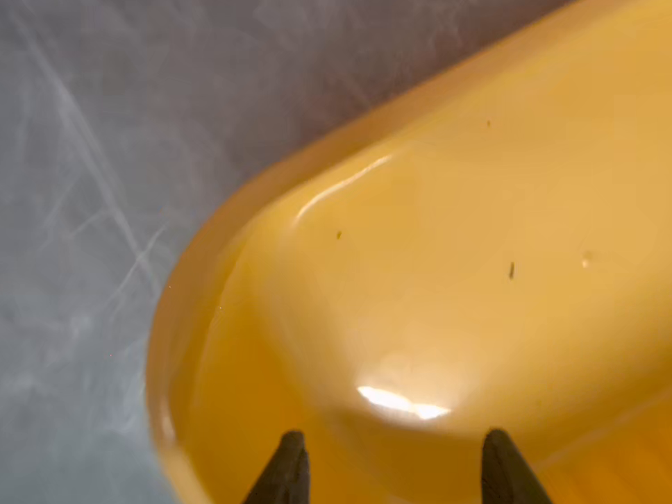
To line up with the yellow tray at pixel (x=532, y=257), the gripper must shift right.
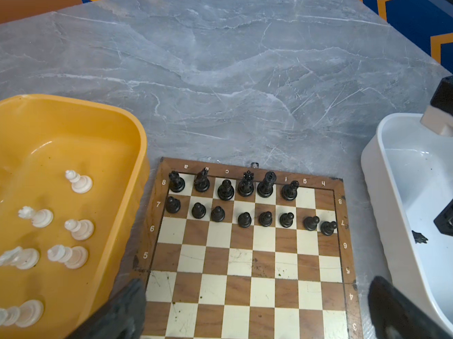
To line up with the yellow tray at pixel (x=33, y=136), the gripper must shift left.
